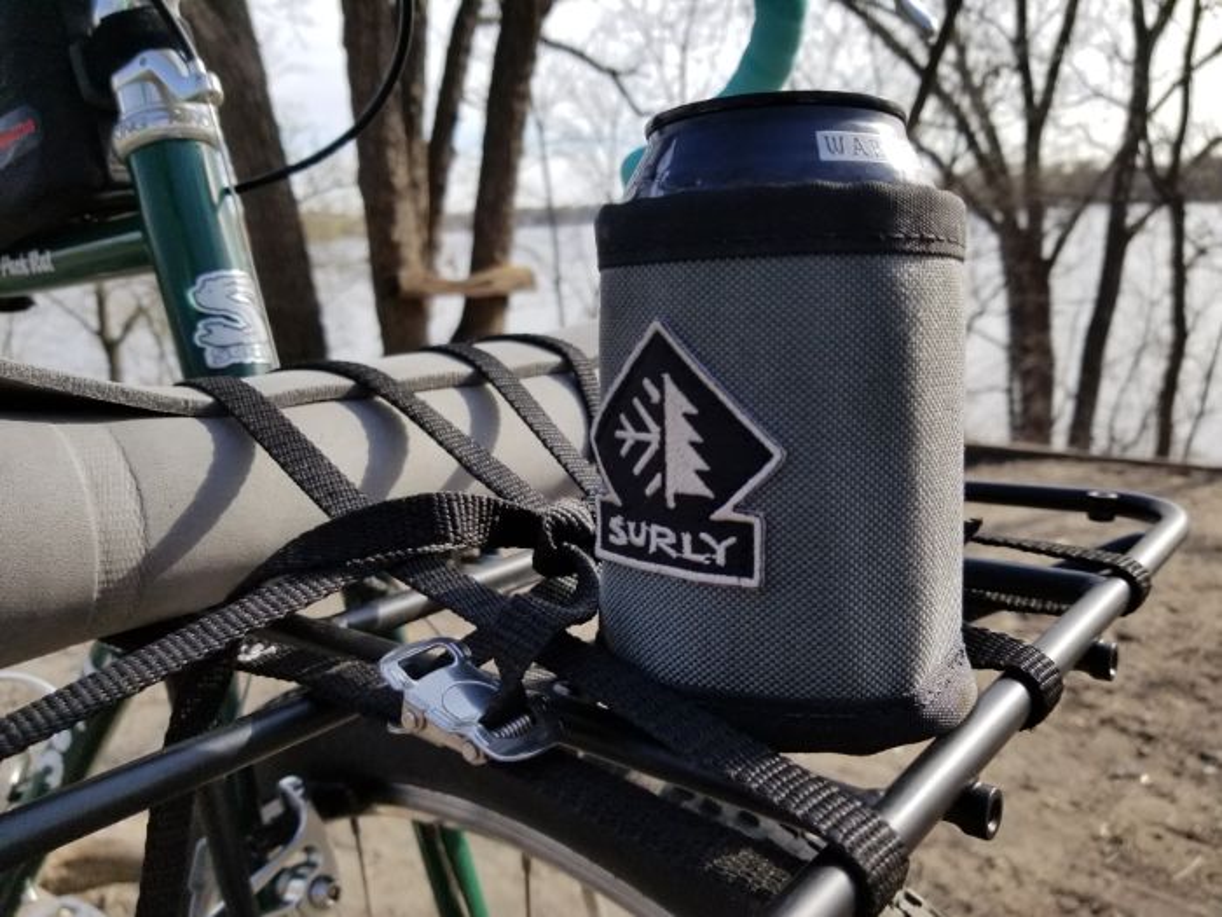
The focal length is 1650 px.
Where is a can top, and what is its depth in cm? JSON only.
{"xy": [775, 144], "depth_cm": 31.4}
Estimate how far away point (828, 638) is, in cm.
31.6
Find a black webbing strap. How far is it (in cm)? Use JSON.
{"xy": [594, 666], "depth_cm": 33.1}
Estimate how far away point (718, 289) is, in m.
0.308
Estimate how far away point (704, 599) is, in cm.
32.0
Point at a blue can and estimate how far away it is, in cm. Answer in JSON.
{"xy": [786, 423], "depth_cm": 30.9}
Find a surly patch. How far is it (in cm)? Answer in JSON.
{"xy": [679, 468], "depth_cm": 31.5}
